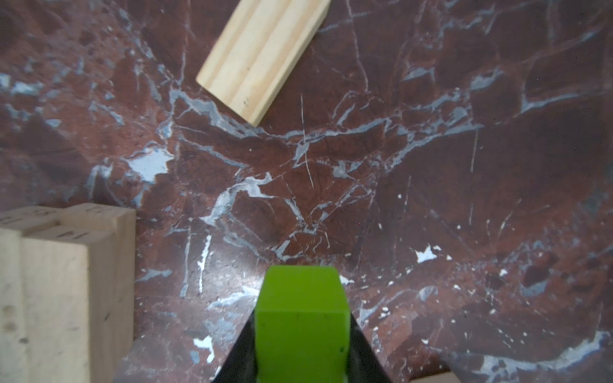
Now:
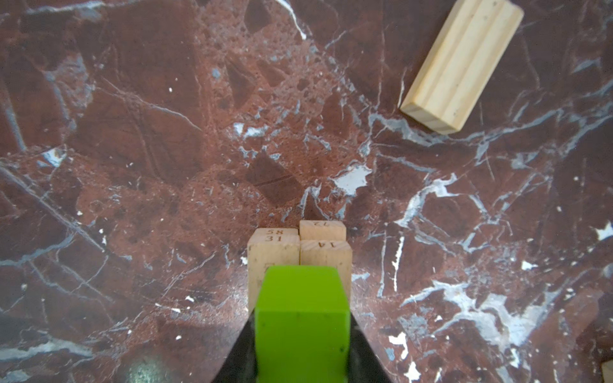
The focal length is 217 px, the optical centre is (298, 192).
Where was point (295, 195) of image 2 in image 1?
[80, 173]
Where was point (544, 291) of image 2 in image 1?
[359, 308]
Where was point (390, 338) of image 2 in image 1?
[195, 341]
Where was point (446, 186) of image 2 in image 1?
[260, 186]
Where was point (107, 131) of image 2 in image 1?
out of view
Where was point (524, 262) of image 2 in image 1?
[340, 277]
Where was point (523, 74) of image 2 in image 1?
[351, 71]
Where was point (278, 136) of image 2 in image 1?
[57, 99]
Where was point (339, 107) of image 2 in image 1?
[134, 74]
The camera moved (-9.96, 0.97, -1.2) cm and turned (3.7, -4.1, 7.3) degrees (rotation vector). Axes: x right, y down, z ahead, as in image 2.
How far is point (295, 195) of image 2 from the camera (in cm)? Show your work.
In image 1: (80, 173)
Lens distortion: small
With the camera's turn undone = (80, 173) rotated by (-3.7, 4.1, -7.3) degrees = (109, 213)
Parallax in x = 109 − 295 = -186 px
Pixels from centre = 109 − 298 = -189 px
Depth = (focal length × move right − pixels from centre × move ahead) / parallax = (217 × (-9.96) − (-189) × (-1.2)) / (-186) = (-2161.32 − 226.8) / (-186) = -2388.12 / (-186) = 12.8 cm
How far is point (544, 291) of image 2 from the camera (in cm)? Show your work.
In image 1: (359, 308)
Lens distortion: small, but non-square pixels can throw off triangulation
Depth by eye ≈ 13.4 cm
